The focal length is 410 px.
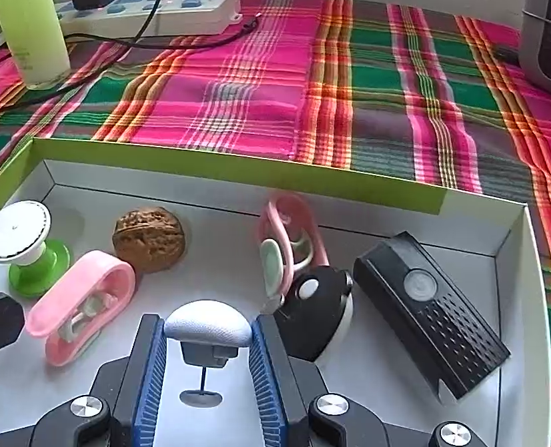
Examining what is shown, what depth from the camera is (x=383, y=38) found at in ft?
1.074

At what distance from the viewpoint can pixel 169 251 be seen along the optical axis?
0.530 ft

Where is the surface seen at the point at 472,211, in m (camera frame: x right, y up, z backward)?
(0.082, 0.005, -0.157)

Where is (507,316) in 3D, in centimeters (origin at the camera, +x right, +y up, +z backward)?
(9.6, -3.6, -14.5)

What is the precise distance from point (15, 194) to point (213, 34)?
9.33 inches

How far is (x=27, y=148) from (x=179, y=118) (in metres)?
0.098

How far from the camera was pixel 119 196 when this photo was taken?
0.659 feet

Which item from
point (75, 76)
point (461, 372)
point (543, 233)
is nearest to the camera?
point (461, 372)

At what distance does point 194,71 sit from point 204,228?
15.8 cm

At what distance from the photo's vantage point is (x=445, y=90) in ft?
0.879

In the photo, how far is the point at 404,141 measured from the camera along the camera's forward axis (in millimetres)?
226

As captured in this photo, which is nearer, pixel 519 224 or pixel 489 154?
pixel 519 224

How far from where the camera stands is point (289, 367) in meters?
0.094

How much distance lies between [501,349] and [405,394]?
38 mm

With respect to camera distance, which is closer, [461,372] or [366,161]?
[461,372]

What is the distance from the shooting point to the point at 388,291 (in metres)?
0.139

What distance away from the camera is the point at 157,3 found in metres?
0.314

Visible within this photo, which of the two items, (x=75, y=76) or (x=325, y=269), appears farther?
(x=75, y=76)

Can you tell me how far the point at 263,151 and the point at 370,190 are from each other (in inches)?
3.17

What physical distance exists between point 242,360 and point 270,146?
123 mm

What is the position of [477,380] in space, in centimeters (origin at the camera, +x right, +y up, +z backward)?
(6.7, -5.0, -11.5)

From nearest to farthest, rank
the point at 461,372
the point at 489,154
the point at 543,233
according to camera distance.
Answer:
the point at 461,372
the point at 543,233
the point at 489,154

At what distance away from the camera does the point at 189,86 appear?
267 millimetres
